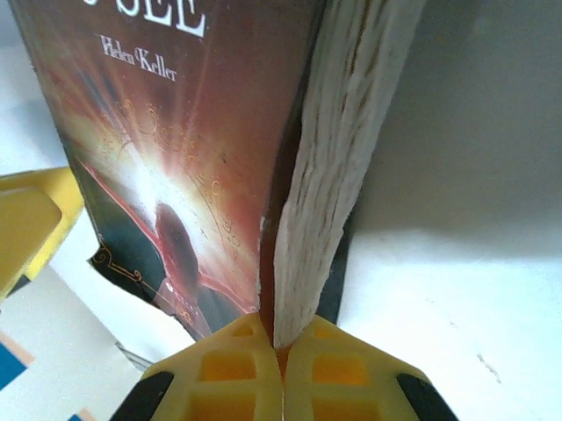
Prompt: For this image, determine the depth of the spot at pixel (284, 298). (in meters)
Response: Depth: 0.08 m.

Prompt: The spot at pixel (391, 374) — depth in meters?
Response: Roughly 0.06 m from the viewpoint.

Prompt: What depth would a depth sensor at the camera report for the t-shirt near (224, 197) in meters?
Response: I can't see the t-shirt here.

